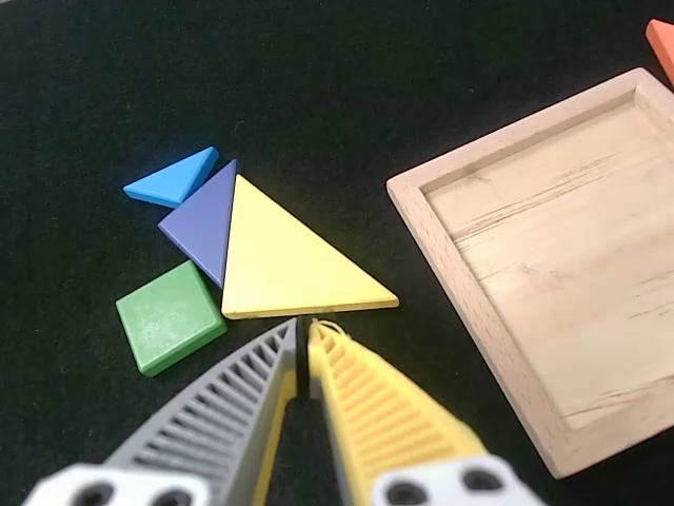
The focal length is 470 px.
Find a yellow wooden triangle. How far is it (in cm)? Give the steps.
Location: (279, 265)
Endpoints: (258, 316), (319, 237)
Size in the image = sqrt((319 - 258)**2 + (316 - 237)**2) = 100 px
Actual size ~ 3.8 cm
Depth = focal length * actual size / size in the image = 470 * 3.8 / 100 = 17.9 cm
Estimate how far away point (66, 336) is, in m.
0.196
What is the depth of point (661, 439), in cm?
13.9
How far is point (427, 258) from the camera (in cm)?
17.8
